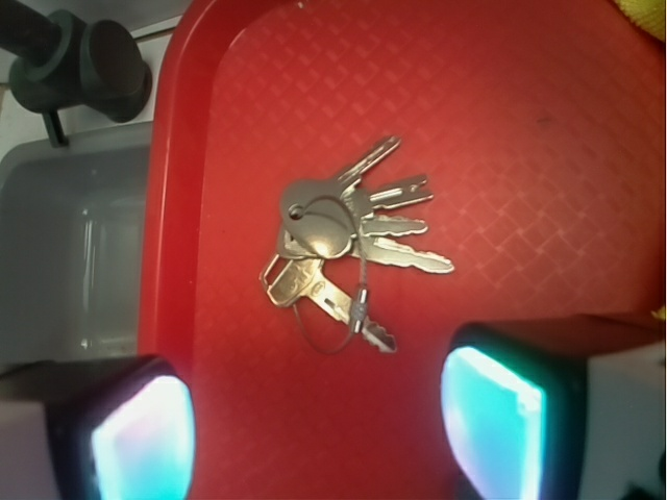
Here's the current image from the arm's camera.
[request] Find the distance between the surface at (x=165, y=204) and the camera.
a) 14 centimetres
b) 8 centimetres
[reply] a
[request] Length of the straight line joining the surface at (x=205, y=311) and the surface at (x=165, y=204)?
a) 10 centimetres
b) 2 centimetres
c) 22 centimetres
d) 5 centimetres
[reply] d
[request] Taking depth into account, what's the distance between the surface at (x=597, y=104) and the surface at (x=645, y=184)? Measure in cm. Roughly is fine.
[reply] 3 centimetres
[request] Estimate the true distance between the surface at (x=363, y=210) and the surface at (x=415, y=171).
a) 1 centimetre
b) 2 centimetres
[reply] b
